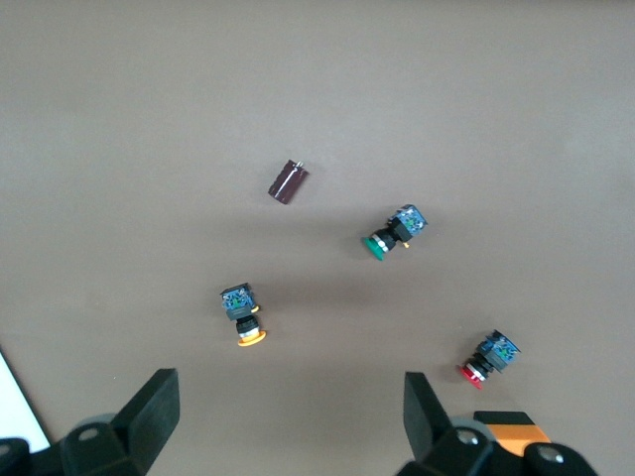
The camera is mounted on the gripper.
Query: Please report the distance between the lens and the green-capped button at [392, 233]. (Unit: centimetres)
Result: The depth is 49.5cm.
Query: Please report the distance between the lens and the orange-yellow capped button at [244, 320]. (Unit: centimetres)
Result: The depth is 51.3cm.
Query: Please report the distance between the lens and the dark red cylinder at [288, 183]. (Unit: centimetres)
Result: The depth is 48.2cm.
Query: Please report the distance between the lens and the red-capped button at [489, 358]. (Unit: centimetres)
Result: The depth is 51.5cm.
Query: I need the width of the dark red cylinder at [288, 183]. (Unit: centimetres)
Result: 3.3cm or so.
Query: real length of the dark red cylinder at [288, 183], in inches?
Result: around 2.1in
